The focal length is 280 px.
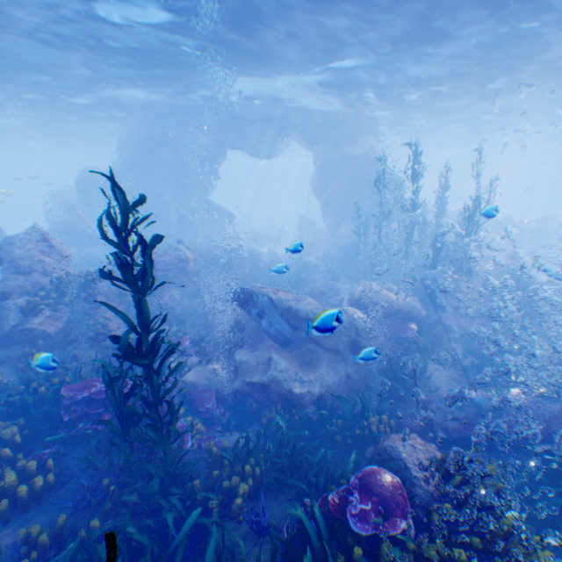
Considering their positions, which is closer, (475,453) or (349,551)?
(349,551)

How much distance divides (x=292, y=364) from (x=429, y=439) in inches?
163

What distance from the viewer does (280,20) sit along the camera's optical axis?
11578 millimetres

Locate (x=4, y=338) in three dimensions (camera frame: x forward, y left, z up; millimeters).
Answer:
(8945, 8792, -1831)

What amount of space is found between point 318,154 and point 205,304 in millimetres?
20431

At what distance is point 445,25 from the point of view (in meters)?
12.0

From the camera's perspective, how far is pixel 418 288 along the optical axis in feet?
51.8

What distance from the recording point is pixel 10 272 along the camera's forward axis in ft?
33.0

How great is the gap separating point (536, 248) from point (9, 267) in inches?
1543

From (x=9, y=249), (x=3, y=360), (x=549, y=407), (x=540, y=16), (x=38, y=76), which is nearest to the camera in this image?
(x=549, y=407)

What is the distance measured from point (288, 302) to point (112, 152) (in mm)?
50978

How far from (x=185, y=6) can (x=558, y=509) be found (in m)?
17.9

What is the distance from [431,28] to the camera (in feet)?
40.1

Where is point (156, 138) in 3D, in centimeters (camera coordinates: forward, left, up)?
(2431, 1075, 1235)

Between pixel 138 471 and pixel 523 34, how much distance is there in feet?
71.3

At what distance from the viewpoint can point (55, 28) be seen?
12.0 metres

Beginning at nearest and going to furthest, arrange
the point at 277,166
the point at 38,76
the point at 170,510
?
the point at 170,510, the point at 38,76, the point at 277,166

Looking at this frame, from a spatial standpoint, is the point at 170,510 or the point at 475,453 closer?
the point at 170,510

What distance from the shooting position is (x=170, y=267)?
13.9 m

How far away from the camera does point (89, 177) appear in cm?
2567

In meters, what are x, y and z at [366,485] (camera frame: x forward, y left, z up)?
(4.59, -1.40, -3.34)

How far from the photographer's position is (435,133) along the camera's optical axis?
34.1 m

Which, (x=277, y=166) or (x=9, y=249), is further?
(x=277, y=166)
